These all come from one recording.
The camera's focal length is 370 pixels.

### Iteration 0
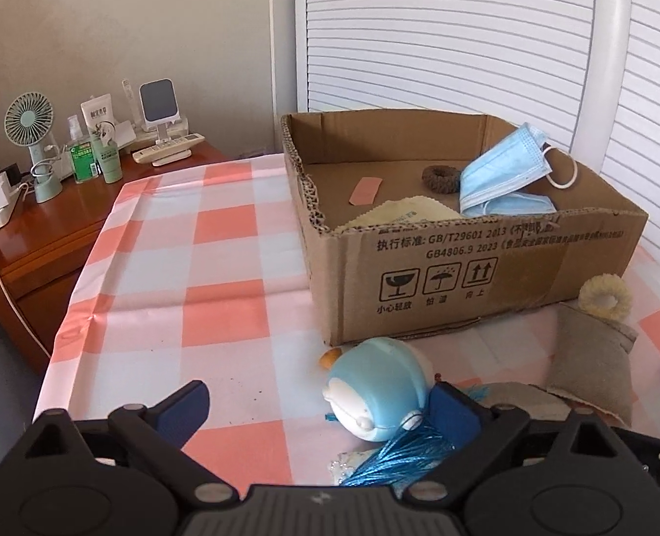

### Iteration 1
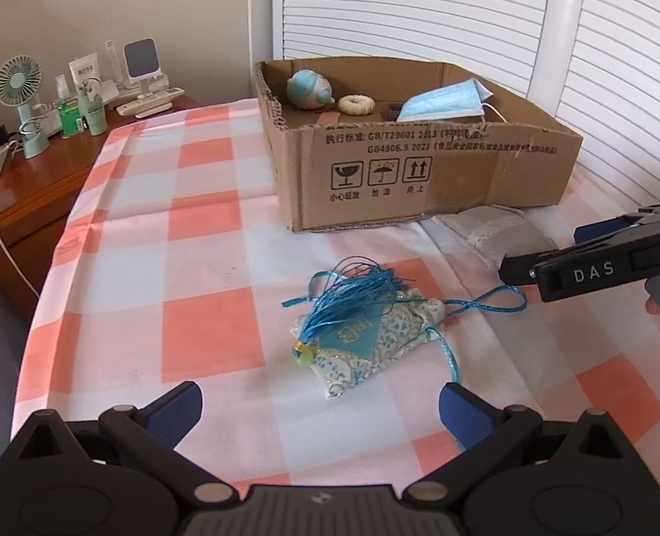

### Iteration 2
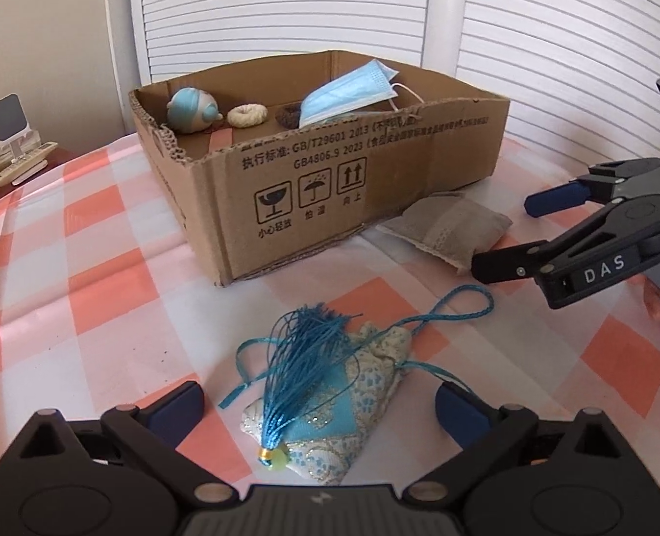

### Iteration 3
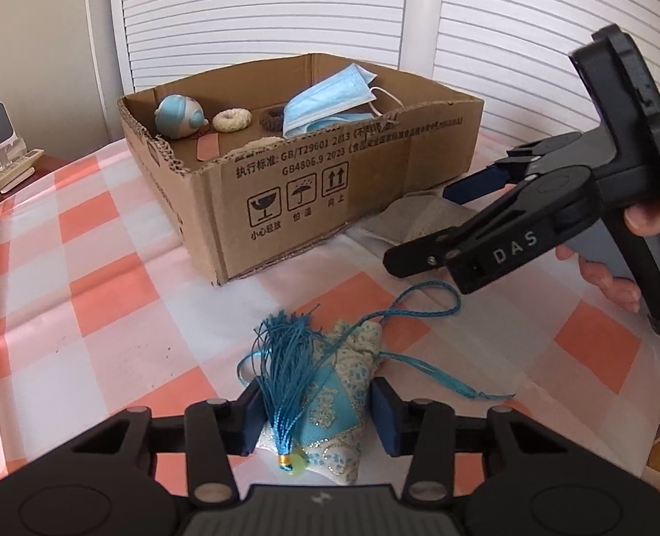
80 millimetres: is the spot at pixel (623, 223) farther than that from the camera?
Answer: Yes
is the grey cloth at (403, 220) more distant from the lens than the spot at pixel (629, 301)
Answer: Yes
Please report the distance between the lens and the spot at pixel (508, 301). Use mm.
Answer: About 210 millimetres
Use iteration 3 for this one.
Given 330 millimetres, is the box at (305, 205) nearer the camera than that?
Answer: Yes
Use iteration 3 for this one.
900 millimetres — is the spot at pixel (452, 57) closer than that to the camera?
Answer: Yes
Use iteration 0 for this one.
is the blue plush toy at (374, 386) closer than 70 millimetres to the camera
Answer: No
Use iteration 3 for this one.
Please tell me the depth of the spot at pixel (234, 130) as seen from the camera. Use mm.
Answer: About 347 millimetres
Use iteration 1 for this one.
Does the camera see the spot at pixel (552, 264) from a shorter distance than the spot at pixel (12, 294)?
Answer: Yes
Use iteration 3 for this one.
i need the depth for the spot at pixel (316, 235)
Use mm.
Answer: About 235 millimetres
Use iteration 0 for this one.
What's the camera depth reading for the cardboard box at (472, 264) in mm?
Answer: About 183 millimetres
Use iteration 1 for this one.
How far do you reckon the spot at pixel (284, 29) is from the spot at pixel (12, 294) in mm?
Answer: About 910 millimetres
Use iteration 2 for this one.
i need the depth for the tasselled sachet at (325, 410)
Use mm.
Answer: About 127 millimetres
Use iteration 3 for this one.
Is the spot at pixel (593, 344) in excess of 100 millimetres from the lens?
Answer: Yes
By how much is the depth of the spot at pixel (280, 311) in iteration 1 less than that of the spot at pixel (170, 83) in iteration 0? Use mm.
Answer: 361 millimetres
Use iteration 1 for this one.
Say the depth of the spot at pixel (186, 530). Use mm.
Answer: About 44 millimetres
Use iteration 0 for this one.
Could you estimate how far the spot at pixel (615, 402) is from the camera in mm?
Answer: About 150 millimetres
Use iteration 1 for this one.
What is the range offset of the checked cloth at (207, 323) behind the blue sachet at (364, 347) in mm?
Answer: About 28 millimetres
